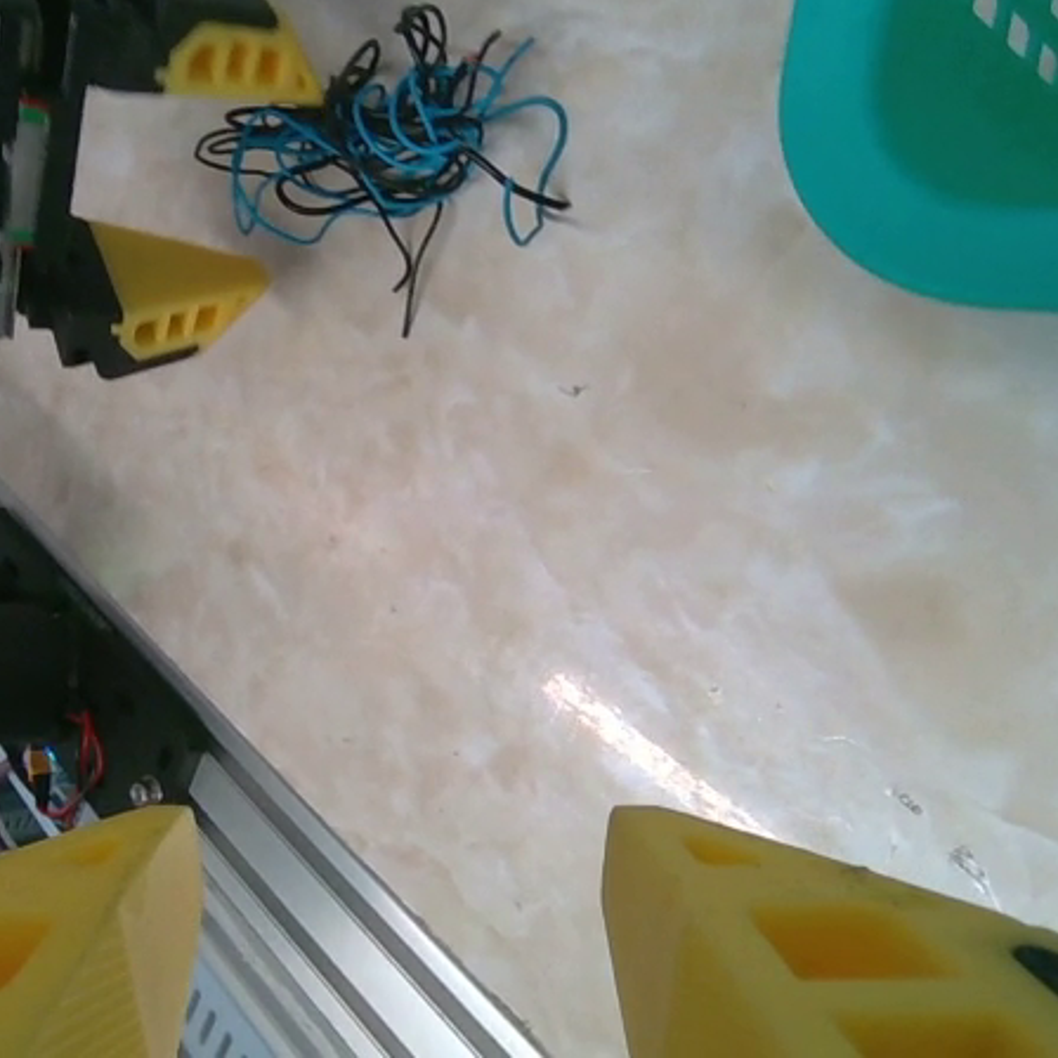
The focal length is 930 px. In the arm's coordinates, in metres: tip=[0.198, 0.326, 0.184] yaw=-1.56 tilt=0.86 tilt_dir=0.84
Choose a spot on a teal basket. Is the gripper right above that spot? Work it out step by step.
Teal basket: at (967, 95)
Going straight down, the gripper lands at: (858, 693)
Gap right in the image: about 0.041 m
Gap up in the image: about 0.104 m
Image right, in the arm's axes = (cos(yaw), sin(yaw)) = (cos(-1.56), sin(-1.56)) = (0.011, -1.000)
Image up, in the arm's axes = (-sin(yaw), cos(yaw)) = (1.000, 0.011)
Move = gap right * image right + gap up * image up = 0.041 * (0.011, -1.000) + 0.104 * (1.000, 0.011) = (0.104, -0.040) m
Target = tip + move = (0.198, 0.326) + (0.104, -0.040) = (0.302, 0.286) m
Distance to move = sqrt(0.104^2 + (-0.040)^2) = 0.111 m
Lined up (within 0.02 m)? 0.111 >= 0.02, so no
